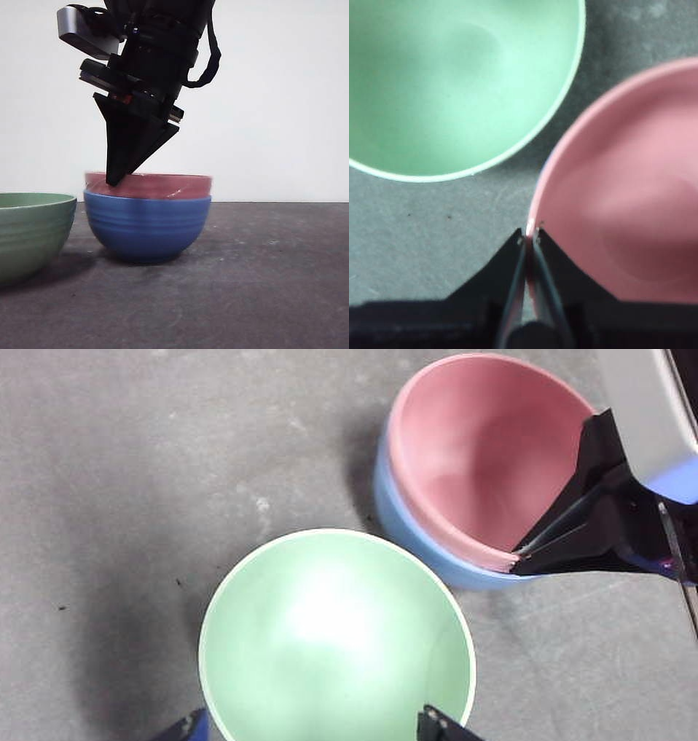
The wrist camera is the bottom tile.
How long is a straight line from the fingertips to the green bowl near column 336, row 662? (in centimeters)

Looks like 23.3 cm.

